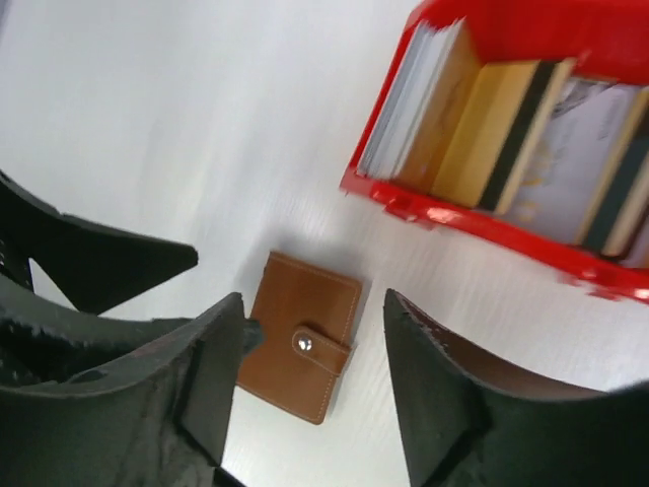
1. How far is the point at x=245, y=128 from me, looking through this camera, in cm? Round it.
I'd say 33 centimeters.
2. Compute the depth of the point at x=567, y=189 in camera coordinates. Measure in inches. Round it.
Maybe 8 inches.
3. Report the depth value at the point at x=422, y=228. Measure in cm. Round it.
About 26 centimeters from the camera.
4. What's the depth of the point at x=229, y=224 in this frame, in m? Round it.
Close to 0.33 meters.
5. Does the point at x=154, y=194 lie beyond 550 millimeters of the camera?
nope
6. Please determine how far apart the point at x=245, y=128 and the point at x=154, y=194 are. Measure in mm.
About 110 millimeters.
